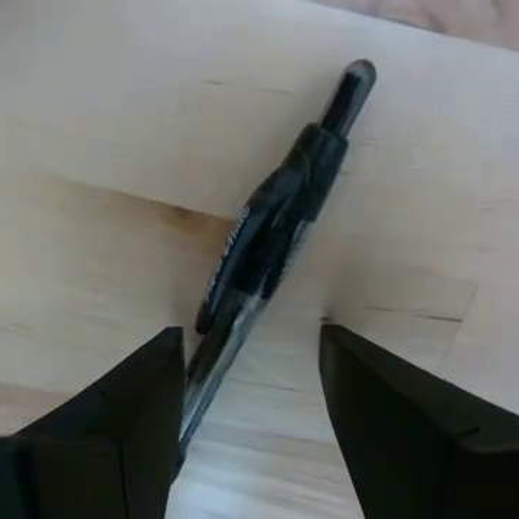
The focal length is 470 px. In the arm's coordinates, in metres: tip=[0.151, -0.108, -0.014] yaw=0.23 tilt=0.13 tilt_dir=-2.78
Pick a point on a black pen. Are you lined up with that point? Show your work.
Black pen: at (274, 232)
Spot straight below the gripper: (249, 345)
Error right in the image ≈ 0.004 m
Error up in the image ≈ 0.029 m
Image right, in the arm's axes = (cos(yaw), sin(yaw)) = (cos(0.23), sin(0.23)) = (0.974, 0.228)
Image up, in the arm's axes = (-sin(yaw), cos(yaw)) = (-0.228, 0.974)
Move = error right × image right + error up × image up = 0.004 × (0.974, 0.228) + 0.029 × (-0.228, 0.974) = (-0.003, 0.029) m
Goal = tip + move = (0.151, -0.108) + (-0.003, 0.029) = (0.148, -0.079) m
Length of the move = √((-0.003)² + 0.029²) = 0.029 m
Lined up (within 0.02 m)? 0.029 ≥ 0.02, so no
